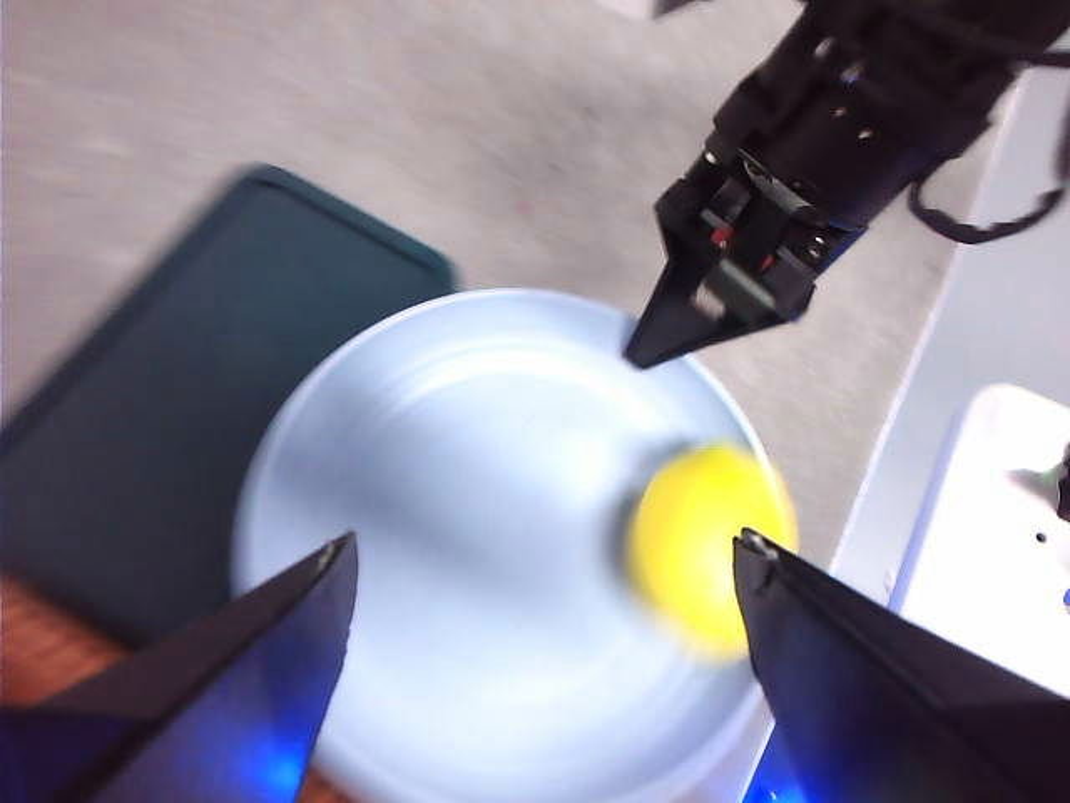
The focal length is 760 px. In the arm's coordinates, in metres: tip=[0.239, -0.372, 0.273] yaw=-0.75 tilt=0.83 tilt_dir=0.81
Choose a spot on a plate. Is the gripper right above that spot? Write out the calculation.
Plate: pixel (532, 695)
Going straight down, the gripper lands at: (546, 687)
Offset right in the image ≈ -0.006 m
Offset up in the image ≈ -0.003 m
Image right, in the arm's axes = (cos(yaw), sin(yaw)) = (cos(-0.75), sin(-0.75)) = (0.732, -0.682)
Image up, in the arm's axes = (-sin(yaw), cos(yaw)) = (0.682, 0.732)
Move = offset right × image right + offset up × image up = -0.006 × (0.732, -0.682) + (-0.003) × (0.682, 0.732) = (-0.006, 0.002) m
Target = tip + move = (0.239, -0.372) + (-0.006, 0.002) = (0.233, -0.370) m
Distance to move = √((-0.006)² + 0.002²) = 0.006 m
Lined up (within 0.02 m)? 0.006 < 0.02, so yes
